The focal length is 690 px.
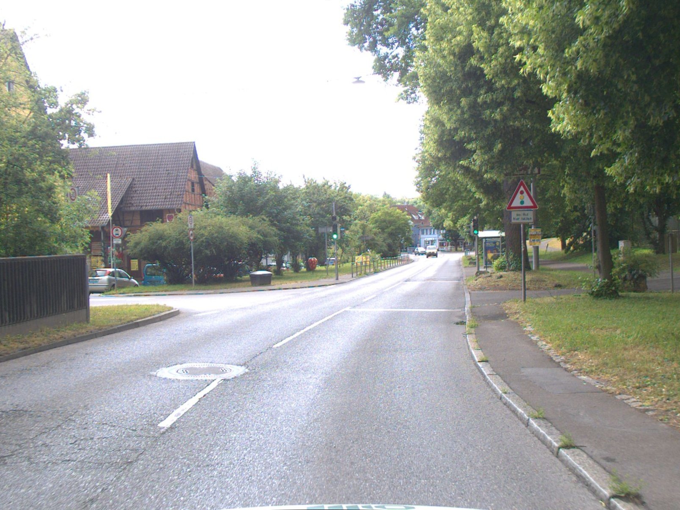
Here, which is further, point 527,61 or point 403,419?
point 527,61

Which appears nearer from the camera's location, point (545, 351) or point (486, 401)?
point (486, 401)

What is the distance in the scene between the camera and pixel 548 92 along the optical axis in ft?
27.9

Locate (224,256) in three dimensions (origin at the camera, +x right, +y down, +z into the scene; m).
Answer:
(-5.94, 0.05, 35.13)

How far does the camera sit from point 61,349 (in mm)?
10734

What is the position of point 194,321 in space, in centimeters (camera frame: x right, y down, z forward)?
(-350, 153, 1645)

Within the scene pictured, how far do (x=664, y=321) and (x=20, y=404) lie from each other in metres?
10.5

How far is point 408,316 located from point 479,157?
4.79 metres

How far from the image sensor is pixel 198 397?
287 inches

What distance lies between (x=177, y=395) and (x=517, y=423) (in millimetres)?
3513

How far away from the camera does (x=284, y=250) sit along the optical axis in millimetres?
48264

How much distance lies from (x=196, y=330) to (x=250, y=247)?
965 inches

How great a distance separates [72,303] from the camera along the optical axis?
12379mm

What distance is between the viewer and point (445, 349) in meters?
11.5

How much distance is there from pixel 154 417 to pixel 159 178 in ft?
177

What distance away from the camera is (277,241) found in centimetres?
4069

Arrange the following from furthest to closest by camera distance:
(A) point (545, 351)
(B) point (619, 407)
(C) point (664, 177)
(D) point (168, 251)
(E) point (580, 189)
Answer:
(D) point (168, 251) → (E) point (580, 189) → (A) point (545, 351) → (C) point (664, 177) → (B) point (619, 407)

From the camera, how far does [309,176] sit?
56779 millimetres

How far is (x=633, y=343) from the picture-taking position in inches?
386

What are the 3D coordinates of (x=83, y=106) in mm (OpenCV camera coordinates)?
(-6059, -3322, 16022)

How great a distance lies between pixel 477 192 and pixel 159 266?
22.2 metres

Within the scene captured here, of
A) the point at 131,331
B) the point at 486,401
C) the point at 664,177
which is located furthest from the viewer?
the point at 131,331

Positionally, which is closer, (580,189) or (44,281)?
(44,281)
